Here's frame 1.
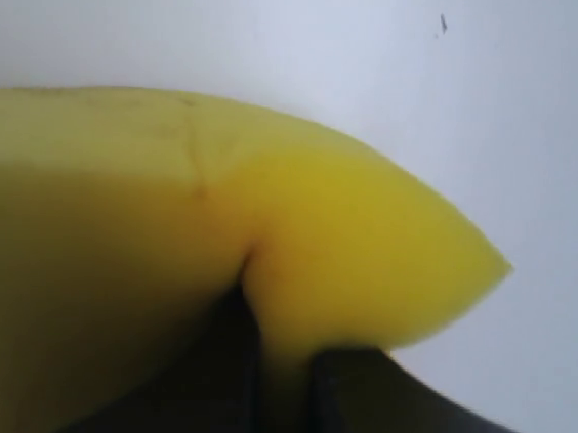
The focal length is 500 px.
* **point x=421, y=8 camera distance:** 139 millimeters
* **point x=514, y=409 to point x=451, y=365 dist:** 35 millimeters
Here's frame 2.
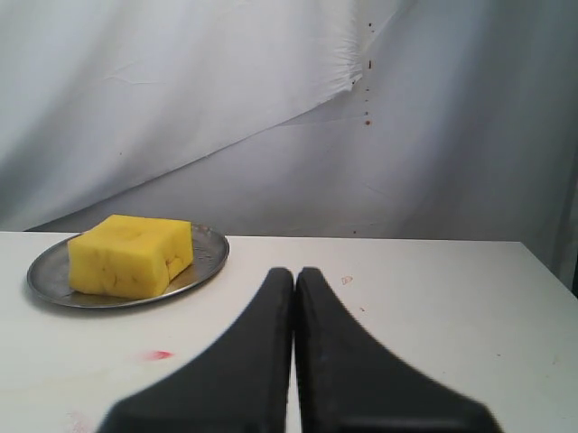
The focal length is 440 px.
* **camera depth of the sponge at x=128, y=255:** 536 millimeters
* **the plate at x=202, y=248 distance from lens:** 679 millimeters
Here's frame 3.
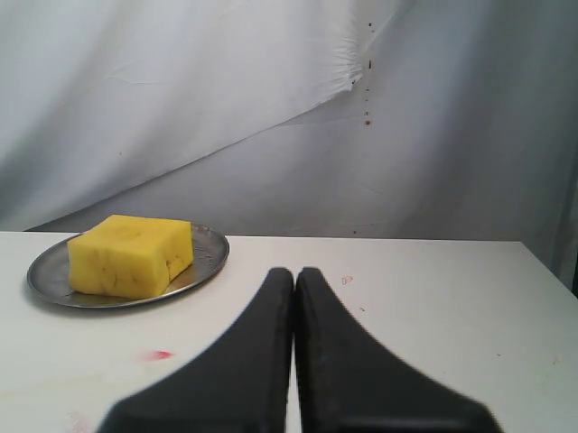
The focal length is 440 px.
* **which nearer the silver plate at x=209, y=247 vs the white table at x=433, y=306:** The white table
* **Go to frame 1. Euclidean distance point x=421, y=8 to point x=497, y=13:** 22 millimeters
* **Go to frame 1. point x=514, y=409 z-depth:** 193 millimeters
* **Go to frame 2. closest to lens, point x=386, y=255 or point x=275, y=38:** Point x=386, y=255
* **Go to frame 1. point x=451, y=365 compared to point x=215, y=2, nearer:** Point x=215, y=2
